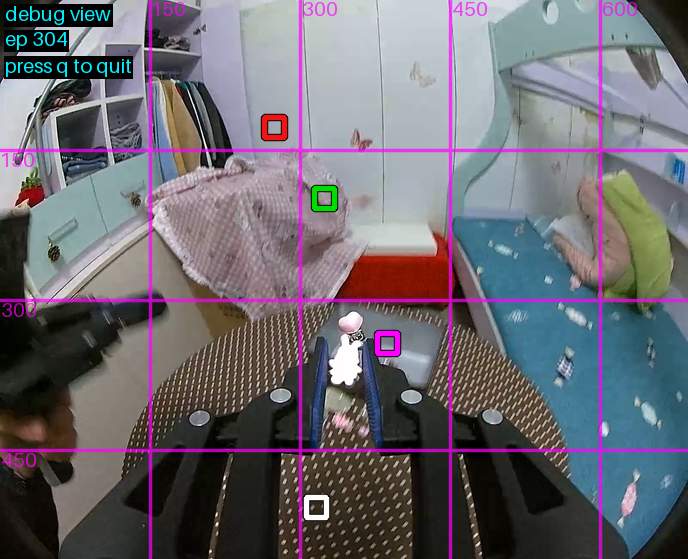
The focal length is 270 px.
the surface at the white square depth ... 19.1 cm
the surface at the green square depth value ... 117.7 cm
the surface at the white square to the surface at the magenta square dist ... 20.0 cm
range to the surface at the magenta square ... 29.1 cm
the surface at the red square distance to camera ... 128.9 cm
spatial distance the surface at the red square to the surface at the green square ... 58.6 cm
